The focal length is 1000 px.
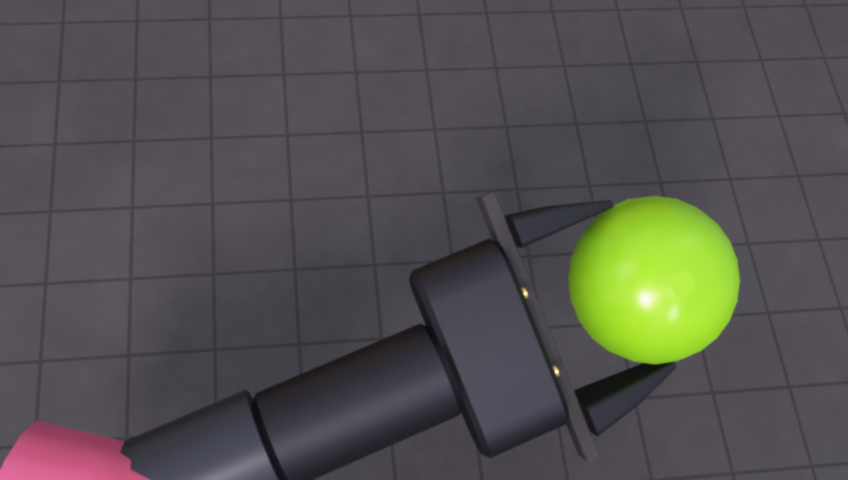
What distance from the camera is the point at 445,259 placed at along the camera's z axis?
40.3 centimetres

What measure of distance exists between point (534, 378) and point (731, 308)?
8.3cm

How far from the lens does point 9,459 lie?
1.209 feet

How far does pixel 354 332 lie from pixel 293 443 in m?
0.17

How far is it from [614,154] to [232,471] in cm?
33.5

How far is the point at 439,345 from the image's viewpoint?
39.4cm

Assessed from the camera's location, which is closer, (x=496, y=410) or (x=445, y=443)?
(x=496, y=410)

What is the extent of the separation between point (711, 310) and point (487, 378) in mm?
91

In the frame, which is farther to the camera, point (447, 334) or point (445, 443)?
point (445, 443)

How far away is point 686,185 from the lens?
1.998ft

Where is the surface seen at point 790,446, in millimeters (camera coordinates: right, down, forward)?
(196, 111, 538)

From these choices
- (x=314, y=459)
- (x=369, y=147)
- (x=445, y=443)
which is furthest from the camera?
(x=369, y=147)

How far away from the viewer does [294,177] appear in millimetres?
585

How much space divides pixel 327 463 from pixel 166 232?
0.732ft

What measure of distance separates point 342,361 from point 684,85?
0.35m

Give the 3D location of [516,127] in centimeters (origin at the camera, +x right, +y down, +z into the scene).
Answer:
(5.7, -6.9, 61.7)

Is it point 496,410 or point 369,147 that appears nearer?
point 496,410

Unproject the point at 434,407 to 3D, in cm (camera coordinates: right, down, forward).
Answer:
(0.4, 6.5, 39.0)

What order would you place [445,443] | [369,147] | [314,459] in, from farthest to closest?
[369,147] > [445,443] > [314,459]

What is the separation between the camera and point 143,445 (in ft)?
1.25

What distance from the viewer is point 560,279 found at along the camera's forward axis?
1.875ft

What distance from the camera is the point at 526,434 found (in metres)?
0.40

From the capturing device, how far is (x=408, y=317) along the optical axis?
55.2cm
